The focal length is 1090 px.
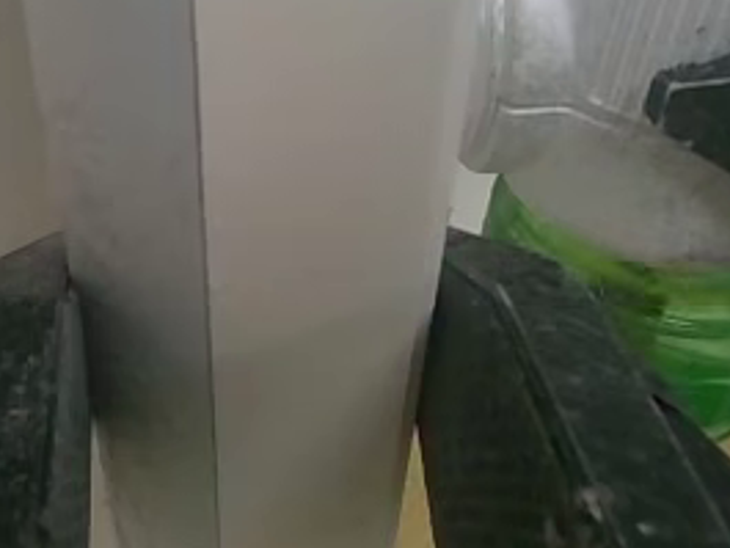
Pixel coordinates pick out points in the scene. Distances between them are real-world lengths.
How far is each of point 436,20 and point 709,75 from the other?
0.153 feet

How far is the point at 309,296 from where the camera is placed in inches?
3.08

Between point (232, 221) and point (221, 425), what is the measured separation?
20 mm

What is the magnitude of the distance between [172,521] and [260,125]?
4.2 centimetres

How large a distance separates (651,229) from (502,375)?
2.17 inches

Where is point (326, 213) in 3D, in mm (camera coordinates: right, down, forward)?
(-3, -4, 74)

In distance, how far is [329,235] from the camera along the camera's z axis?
0.247 feet

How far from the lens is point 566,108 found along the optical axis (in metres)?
0.117

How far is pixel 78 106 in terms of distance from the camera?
70 millimetres

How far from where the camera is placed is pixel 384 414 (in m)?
0.089

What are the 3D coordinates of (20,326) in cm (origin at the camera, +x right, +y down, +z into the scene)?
(-2.5, 0.4, 7.7)

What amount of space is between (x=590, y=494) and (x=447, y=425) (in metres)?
0.022

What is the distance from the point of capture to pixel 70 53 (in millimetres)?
68

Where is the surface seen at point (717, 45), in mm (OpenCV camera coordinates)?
(33, -22, 108)

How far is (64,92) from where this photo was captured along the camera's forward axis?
7.0 cm

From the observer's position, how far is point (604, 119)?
0.383 feet

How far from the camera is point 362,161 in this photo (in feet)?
0.238

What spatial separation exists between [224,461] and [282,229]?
0.079 ft
